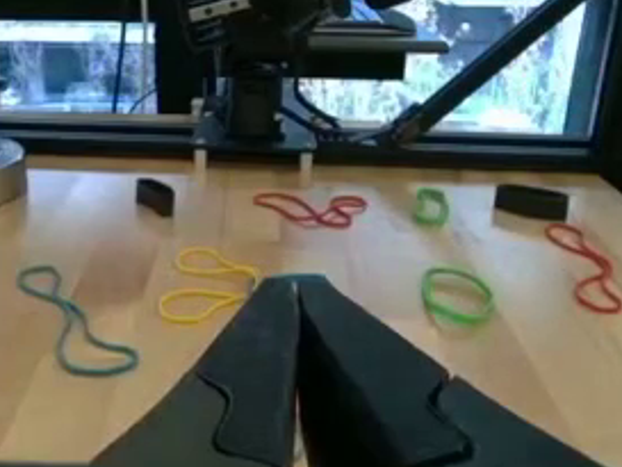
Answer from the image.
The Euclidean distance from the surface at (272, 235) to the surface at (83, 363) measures 22.0 centimeters.
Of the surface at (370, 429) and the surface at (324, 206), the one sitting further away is the surface at (324, 206).
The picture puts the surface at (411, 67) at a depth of 119.6 centimeters.
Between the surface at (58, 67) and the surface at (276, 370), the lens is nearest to the surface at (276, 370).
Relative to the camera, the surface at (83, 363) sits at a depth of 40.8 centimeters.
